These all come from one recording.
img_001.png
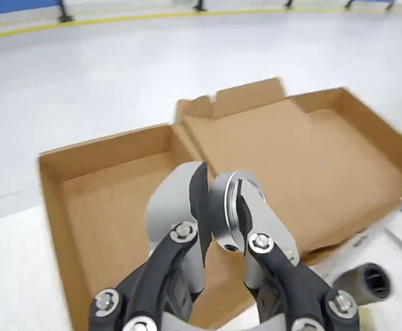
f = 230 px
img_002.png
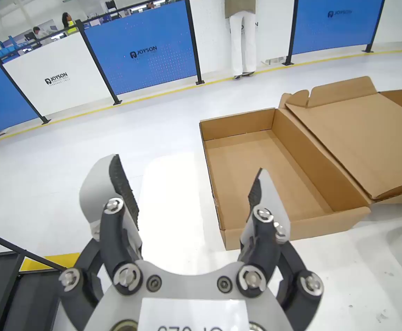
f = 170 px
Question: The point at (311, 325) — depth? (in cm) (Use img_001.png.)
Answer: 5.5

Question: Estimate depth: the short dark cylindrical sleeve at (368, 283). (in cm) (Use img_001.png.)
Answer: 28.1

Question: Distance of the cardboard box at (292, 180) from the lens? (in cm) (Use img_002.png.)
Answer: 36.5

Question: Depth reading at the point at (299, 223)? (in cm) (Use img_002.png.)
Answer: 22.9

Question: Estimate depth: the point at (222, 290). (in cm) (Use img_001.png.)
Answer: 31.1

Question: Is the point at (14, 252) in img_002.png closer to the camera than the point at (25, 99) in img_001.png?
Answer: yes

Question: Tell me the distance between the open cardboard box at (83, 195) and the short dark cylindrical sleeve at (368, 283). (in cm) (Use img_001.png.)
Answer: 45.8

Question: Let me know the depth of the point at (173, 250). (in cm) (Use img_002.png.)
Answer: 28.6

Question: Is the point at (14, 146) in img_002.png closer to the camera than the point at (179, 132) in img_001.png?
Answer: no

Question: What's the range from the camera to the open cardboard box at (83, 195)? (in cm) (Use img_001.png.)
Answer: 38.8

